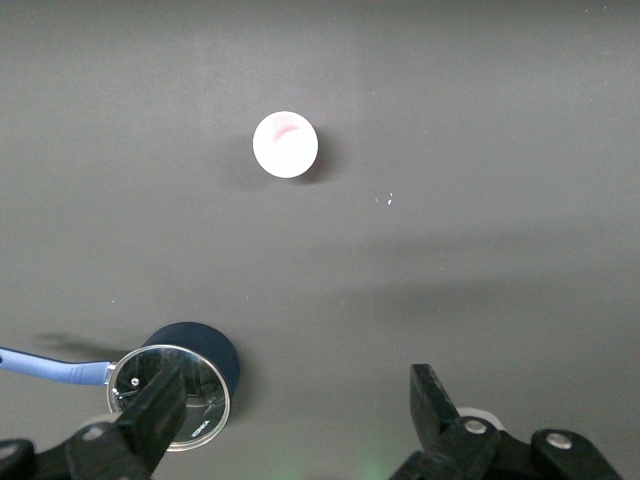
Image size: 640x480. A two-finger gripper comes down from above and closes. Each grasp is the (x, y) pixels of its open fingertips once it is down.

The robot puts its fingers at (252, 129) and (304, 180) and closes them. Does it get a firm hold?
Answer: Yes

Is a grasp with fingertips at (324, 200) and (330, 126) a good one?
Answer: No

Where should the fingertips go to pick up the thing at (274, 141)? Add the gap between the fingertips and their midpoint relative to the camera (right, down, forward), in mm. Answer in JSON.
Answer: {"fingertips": [[287, 180], [289, 108]], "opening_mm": 90, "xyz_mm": [-44, -126, 494]}

